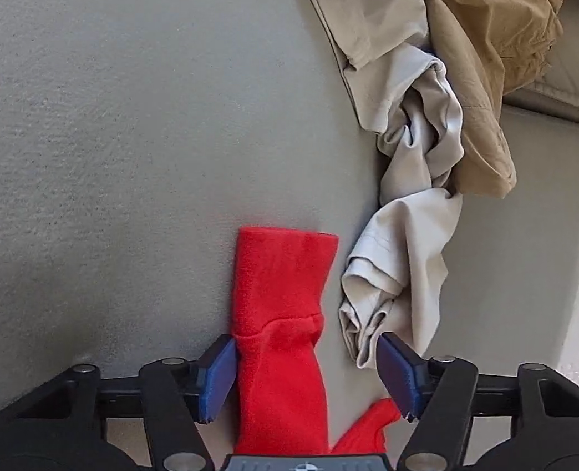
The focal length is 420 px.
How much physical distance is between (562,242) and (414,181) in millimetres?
349

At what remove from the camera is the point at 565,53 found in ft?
1.19

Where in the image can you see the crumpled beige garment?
(409, 198)

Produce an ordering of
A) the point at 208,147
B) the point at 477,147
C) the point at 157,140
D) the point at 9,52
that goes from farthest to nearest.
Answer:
1. the point at 477,147
2. the point at 208,147
3. the point at 157,140
4. the point at 9,52

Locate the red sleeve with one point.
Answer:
[279,326]

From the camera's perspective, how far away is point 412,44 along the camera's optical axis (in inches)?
10.41

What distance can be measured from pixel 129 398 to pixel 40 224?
0.146 feet

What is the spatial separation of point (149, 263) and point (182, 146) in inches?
1.44

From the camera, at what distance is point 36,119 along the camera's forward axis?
75 millimetres

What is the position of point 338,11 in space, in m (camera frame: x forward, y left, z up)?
(0.193, -0.025, 0.118)

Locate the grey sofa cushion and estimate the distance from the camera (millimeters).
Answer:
(54, 104), 78 millimeters

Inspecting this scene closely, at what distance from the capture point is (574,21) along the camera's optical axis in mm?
340

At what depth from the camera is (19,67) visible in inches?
2.68

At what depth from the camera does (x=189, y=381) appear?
3.86 inches

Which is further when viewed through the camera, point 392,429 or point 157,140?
point 392,429

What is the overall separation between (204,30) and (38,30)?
0.202ft

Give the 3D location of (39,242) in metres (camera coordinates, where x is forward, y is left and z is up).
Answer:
(0.080, 0.056, -0.001)

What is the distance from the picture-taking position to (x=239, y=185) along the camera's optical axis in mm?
154

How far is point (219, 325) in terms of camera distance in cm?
15.4

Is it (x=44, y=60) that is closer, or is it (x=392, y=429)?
(x=44, y=60)
